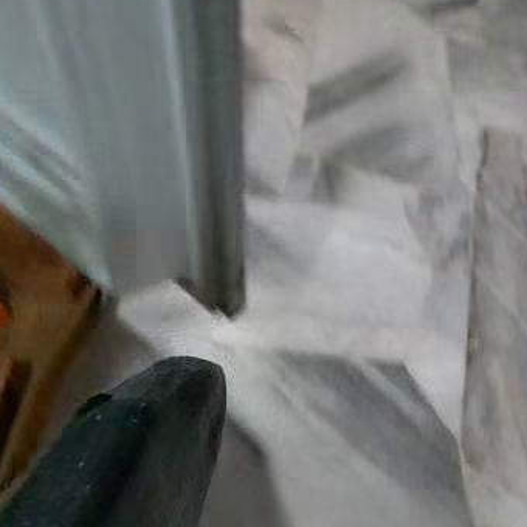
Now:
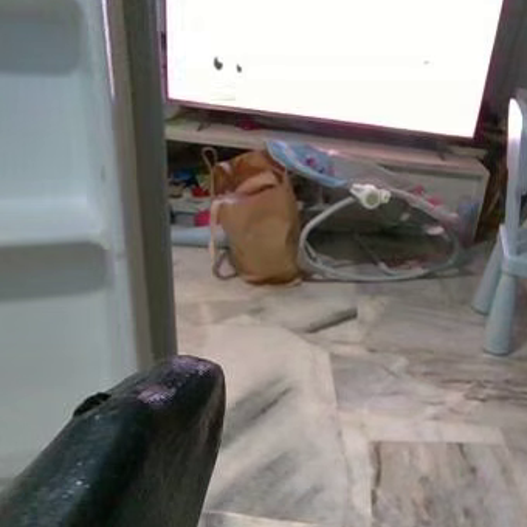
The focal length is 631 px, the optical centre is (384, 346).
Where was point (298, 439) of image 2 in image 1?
[411, 113]
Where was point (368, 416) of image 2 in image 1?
[480, 104]
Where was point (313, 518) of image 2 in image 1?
[422, 184]
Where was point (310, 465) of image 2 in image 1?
[422, 138]
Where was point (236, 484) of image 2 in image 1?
[353, 142]
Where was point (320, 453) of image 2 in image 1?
[431, 129]
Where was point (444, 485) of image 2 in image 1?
out of view
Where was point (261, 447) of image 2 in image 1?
[376, 114]
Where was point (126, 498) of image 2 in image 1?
on the gripper
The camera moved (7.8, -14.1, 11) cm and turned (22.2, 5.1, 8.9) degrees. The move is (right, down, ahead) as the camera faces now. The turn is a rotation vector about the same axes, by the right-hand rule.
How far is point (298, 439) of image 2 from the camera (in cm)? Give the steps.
In image 1: (411, 113)
Lens distortion: small
With the camera's turn undone = (411, 113) rotated by (-22.2, -5.1, -8.9) degrees = (339, 369)
Shift in y = 369 - 439 = -70 px
Pixels from centre = 369 - 346 = 23 px
Depth = (focal length * move down - pixels from centre * move ahead) / shift = (631 * (-14.1) - 23 * 11) / (-70) = (-8897.1 - 253) / (-70) = -9150.1 / (-70) = 130.7 cm
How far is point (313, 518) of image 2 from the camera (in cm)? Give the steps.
In image 1: (422, 184)
Lens distortion: small
With the camera's turn undone = (422, 184) rotated by (-22.2, -5.1, -8.9) degrees = (359, 432)
Shift in y = 432 - 518 = -86 px
Pixels from centre = 432 - 346 = 86 px
Depth = (focal length * move down - pixels from centre * move ahead) / shift = (631 * (-14.1) - 86 * 11) / (-86) = (-8897.1 - 946) / (-86) = -9843.1 / (-86) = 114.5 cm
